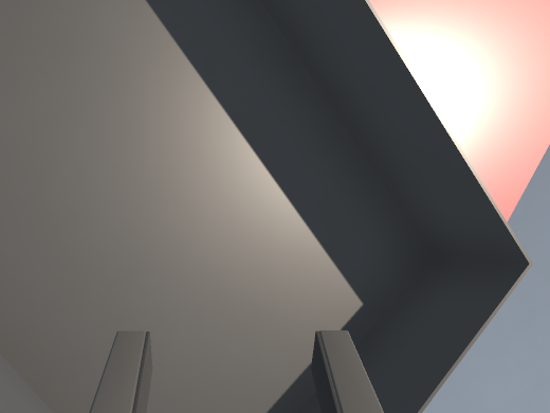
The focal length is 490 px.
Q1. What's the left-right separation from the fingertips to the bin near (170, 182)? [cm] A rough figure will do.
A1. Probably 3 cm left.

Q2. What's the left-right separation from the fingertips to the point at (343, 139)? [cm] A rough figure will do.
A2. Probably 8 cm right.

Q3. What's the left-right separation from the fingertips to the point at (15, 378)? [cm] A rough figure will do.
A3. Probably 10 cm left.

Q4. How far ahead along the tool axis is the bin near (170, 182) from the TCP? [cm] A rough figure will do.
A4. Looks like 17 cm.

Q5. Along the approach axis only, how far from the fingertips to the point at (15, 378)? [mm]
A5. That'd be 87 mm.

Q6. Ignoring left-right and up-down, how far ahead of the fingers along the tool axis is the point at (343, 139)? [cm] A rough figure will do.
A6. Looks like 23 cm.

